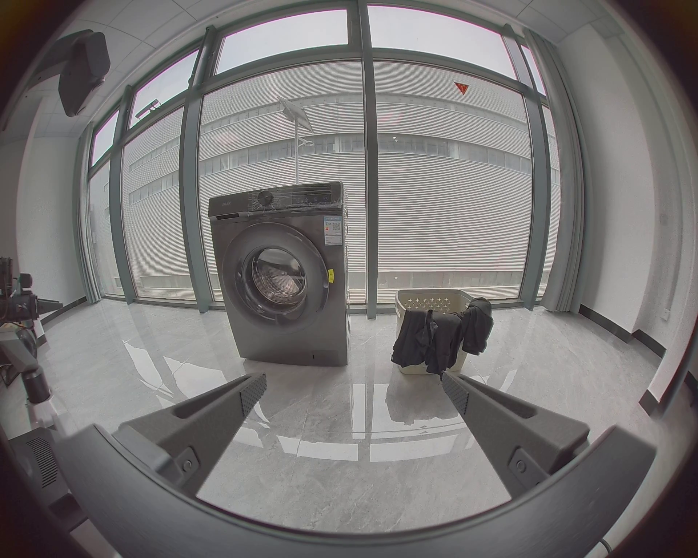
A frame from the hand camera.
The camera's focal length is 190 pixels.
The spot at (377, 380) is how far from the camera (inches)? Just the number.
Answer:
31.5
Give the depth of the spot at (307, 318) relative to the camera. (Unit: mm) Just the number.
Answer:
804
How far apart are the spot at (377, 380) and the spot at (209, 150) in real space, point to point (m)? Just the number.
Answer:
2.053
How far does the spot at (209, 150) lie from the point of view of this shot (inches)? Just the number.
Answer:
45.9
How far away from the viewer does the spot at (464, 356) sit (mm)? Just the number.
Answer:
755
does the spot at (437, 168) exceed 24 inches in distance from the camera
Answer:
Yes
